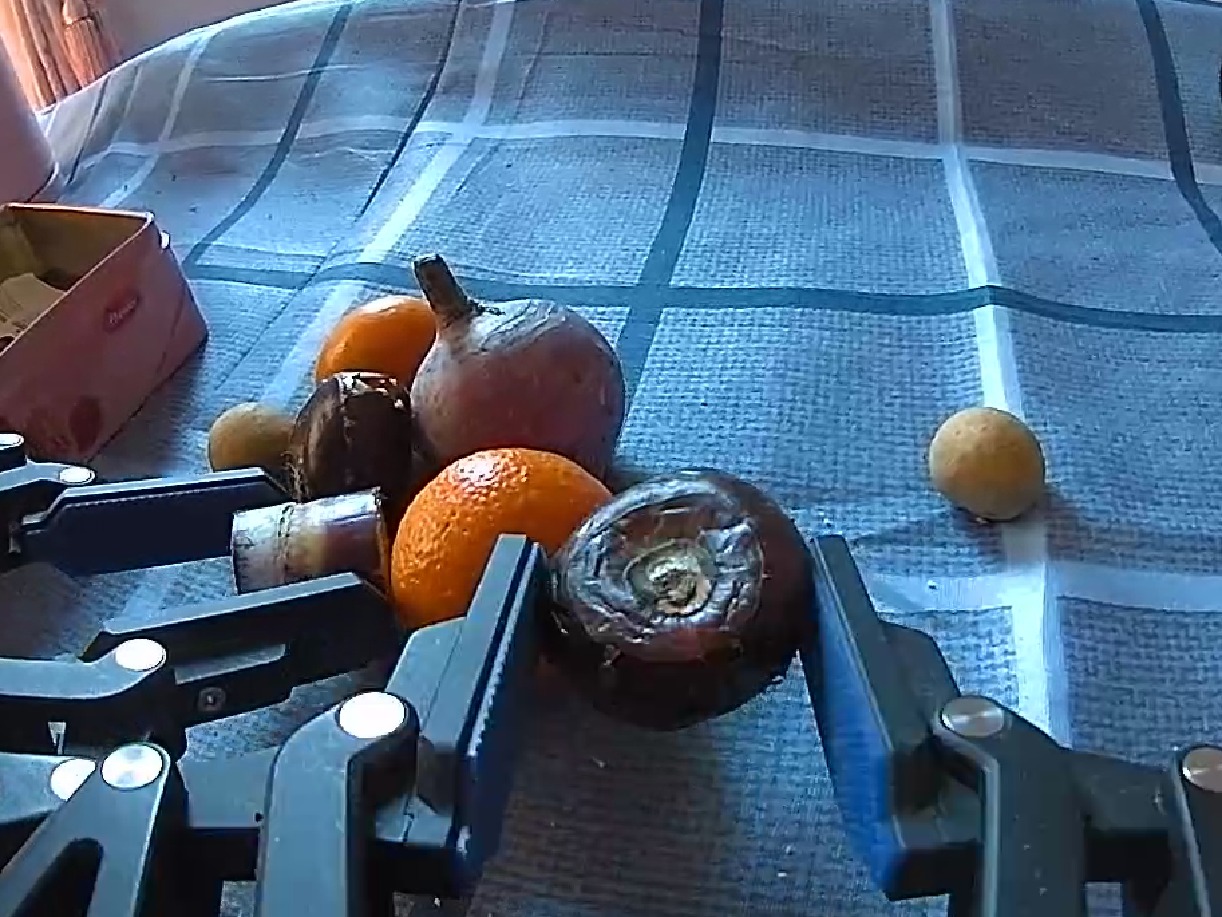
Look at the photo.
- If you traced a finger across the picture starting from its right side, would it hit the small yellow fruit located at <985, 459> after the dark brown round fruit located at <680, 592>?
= no
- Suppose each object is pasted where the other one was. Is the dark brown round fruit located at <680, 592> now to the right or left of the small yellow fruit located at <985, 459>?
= right
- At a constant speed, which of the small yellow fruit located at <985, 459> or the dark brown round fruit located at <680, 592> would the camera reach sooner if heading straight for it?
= the dark brown round fruit
